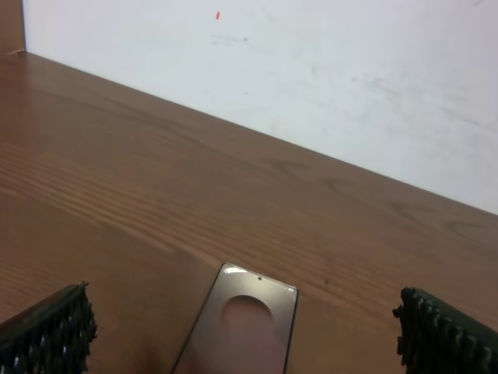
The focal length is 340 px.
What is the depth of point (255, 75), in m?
0.57
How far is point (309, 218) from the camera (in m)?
0.42
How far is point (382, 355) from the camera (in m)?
0.29
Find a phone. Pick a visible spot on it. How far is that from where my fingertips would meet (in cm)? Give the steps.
Where the fingertips would meet: pixel (251, 306), depth ≈ 9.5 cm
Phone: pixel (239, 339), depth ≈ 26.1 cm
Ahead = object depth - fingertip depth = 26.1 - 9.5 = 16.6 cm
Right of the fingertips ≈ -1.1 cm
Down from the fingertips ≈ 8.4 cm
Distance = √(ahead² + right² + down²) = √(16.6² + (-1.1)² + 8.4²) = 18.6 cm
